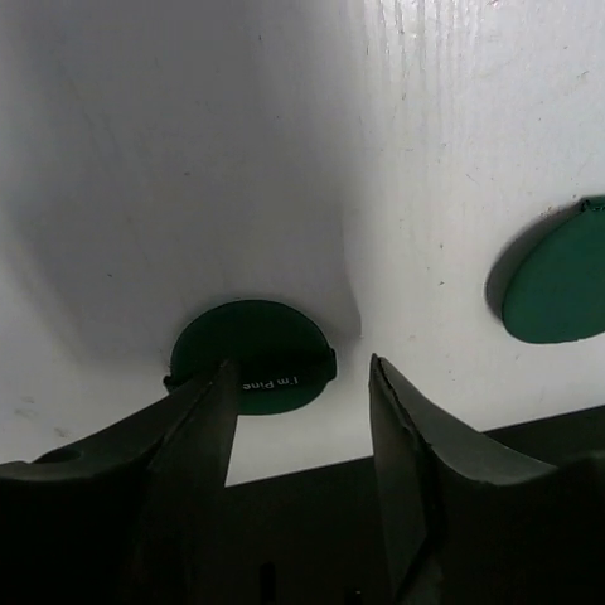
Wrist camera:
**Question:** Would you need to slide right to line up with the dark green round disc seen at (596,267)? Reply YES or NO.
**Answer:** YES

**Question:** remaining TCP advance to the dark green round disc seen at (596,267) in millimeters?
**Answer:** roughly 20 mm

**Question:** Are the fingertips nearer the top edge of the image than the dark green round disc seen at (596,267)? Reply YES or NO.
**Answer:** NO

